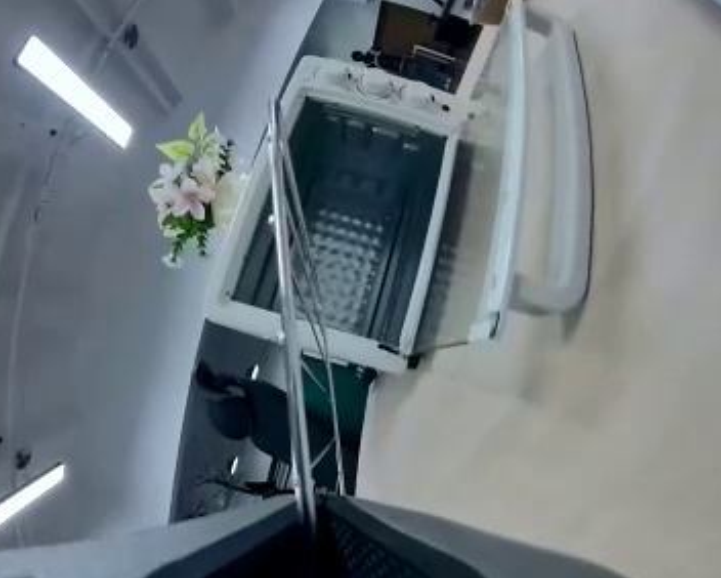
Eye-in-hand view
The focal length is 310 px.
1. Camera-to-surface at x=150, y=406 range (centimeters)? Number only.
292
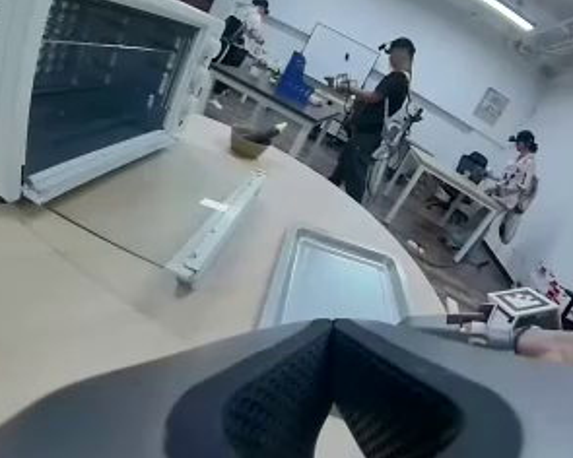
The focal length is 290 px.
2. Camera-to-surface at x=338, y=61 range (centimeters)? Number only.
410
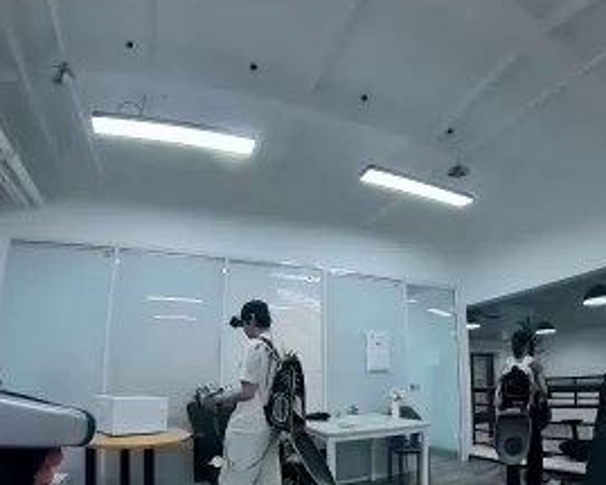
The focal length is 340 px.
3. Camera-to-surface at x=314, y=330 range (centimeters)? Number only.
359
